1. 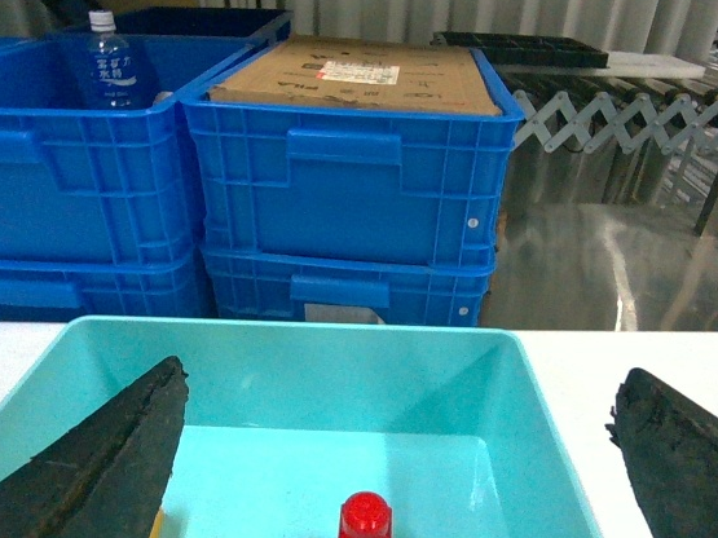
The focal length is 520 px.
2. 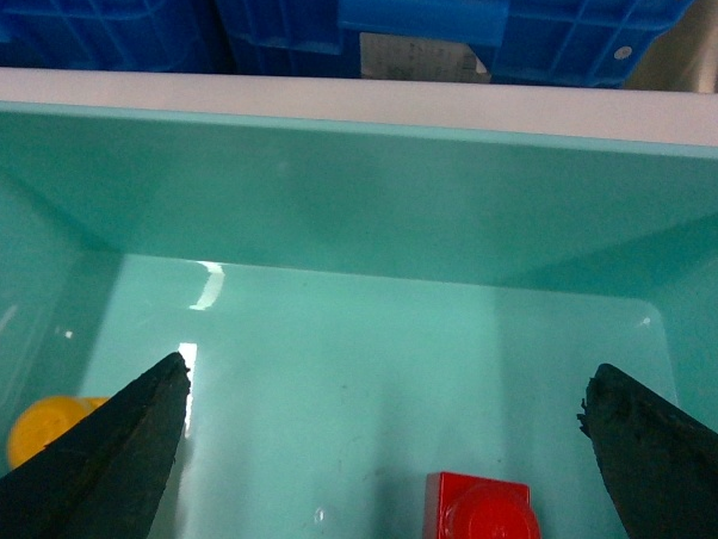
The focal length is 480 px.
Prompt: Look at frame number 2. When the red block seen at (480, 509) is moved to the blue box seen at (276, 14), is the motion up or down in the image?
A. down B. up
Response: B

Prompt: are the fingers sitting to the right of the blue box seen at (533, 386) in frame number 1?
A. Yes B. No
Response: B

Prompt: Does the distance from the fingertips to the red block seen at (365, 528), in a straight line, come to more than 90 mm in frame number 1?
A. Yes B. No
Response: A

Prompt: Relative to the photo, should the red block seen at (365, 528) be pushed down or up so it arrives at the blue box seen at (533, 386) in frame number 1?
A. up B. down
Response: A

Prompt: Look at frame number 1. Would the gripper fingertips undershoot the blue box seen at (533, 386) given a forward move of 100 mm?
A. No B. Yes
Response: B

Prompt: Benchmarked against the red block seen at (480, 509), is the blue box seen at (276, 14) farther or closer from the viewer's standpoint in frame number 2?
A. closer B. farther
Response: B

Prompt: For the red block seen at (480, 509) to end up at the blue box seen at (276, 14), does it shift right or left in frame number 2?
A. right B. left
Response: B

